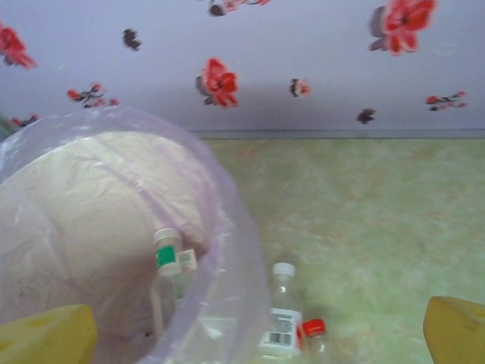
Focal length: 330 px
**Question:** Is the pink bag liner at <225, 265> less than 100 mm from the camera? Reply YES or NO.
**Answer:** NO

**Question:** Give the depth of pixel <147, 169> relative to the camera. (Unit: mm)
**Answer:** The depth is 372 mm.

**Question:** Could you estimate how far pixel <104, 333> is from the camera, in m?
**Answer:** Roughly 0.487 m from the viewpoint.

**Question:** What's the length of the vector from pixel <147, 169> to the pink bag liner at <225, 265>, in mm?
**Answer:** Somewhere around 188 mm.

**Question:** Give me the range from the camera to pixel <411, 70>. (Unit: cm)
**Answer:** Looks like 54.9 cm.

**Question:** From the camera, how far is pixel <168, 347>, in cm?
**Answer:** 19.5 cm from the camera.

